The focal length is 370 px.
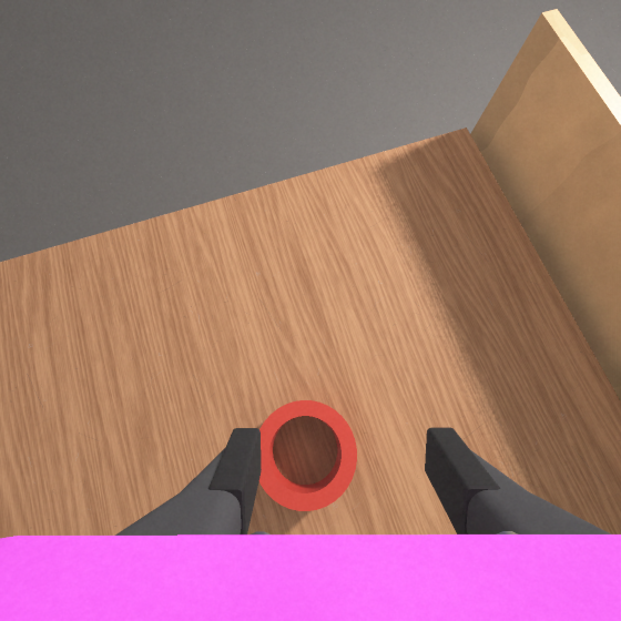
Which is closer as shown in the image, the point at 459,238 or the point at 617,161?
the point at 617,161

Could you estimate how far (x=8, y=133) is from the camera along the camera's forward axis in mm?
1485

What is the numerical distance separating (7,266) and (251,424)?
1.273 feet

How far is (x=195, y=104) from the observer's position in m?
1.540

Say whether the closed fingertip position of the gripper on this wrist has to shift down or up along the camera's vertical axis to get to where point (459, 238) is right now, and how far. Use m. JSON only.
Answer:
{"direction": "up", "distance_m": 0.143}

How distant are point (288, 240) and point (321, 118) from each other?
4.104 ft

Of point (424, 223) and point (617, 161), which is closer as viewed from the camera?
point (617, 161)

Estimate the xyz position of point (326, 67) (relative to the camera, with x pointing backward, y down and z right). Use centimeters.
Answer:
(-160.9, -107.1, 7.1)

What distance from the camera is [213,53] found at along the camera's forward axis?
161.9 centimetres

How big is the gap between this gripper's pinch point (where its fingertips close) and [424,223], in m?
0.459

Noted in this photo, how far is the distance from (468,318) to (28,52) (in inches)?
84.93

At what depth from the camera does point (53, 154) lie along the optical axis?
1.461 metres

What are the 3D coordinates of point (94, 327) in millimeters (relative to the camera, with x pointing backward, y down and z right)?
(-465, 22, -274)

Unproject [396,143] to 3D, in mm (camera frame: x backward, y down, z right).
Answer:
(-1503, -686, 353)

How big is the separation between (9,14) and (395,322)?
2333 mm

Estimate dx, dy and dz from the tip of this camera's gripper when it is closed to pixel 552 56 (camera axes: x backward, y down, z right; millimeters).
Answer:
(-311, -339, 271)

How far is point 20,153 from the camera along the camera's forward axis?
57.46 inches

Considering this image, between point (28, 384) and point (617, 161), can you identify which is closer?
point (617, 161)

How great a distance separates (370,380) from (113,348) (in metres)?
0.324

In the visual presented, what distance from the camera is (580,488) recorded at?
0.423 meters

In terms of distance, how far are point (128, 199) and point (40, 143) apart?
459mm

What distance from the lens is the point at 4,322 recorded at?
0.465m

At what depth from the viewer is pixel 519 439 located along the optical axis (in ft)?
1.431

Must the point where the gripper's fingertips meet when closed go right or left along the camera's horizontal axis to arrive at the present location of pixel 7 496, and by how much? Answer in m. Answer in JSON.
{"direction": "left", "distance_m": 0.351}

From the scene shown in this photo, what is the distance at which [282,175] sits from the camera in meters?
1.451
